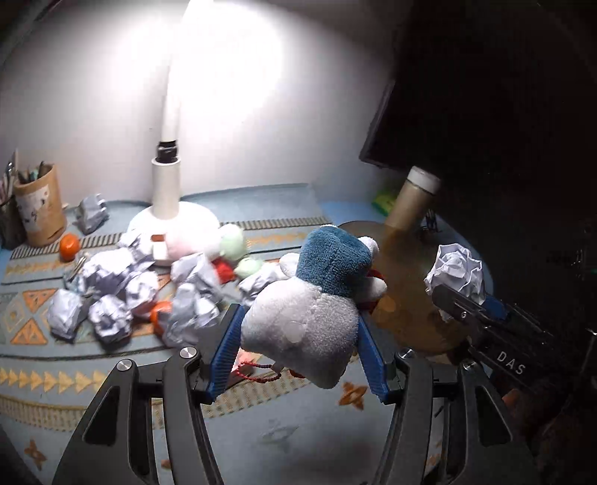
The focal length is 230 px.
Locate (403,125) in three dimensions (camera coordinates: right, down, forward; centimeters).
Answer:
(21.4, -24.4, 37.1)

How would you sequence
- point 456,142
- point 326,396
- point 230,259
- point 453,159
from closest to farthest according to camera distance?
point 326,396
point 230,259
point 456,142
point 453,159

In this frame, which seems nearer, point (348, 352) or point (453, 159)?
point (348, 352)

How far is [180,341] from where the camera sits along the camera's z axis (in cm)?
18.3

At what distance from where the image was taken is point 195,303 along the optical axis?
0.201 metres

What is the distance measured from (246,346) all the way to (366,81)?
549 millimetres

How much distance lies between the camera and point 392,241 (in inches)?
16.31

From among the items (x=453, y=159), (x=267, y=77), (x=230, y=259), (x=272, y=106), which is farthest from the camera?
(x=453, y=159)

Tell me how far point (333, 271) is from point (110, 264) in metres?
0.237

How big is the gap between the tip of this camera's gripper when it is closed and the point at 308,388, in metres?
0.159

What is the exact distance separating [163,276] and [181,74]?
28.3 centimetres

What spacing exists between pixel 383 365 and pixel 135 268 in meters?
0.281

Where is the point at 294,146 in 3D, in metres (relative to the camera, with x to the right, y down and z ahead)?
(-0.002, -0.216, 0.449)

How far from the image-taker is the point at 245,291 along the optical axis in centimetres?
25.5

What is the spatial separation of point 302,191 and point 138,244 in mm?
376

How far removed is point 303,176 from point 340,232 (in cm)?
43.0

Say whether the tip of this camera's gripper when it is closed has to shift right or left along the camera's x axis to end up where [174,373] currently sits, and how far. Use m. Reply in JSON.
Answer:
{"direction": "left", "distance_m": 0.041}

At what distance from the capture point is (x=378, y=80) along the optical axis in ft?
1.324

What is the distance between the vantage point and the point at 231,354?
8.9 centimetres

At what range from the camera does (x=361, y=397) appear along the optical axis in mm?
230

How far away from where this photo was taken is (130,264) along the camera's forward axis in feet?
0.728

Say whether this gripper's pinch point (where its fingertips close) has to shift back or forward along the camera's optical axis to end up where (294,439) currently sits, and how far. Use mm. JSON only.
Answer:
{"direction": "forward", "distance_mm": 45}

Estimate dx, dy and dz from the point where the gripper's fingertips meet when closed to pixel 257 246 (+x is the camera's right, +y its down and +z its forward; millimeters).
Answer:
(-65, -39, 259)

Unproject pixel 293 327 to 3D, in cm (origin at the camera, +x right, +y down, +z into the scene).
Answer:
(-0.1, 3.4, 9.5)

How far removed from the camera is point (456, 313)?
0.446 ft

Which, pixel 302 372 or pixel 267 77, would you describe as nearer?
pixel 302 372

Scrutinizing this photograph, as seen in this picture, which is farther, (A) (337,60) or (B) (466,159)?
(B) (466,159)
